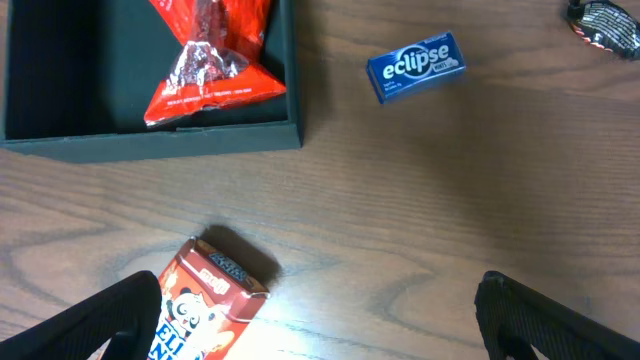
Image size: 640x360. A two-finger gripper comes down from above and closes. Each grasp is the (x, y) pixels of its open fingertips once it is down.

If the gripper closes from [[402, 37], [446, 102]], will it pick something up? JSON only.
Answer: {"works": true}

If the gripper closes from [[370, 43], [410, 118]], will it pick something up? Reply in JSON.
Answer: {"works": true}

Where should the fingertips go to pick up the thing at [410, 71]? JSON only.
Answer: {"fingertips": [[399, 45], [424, 102]]}

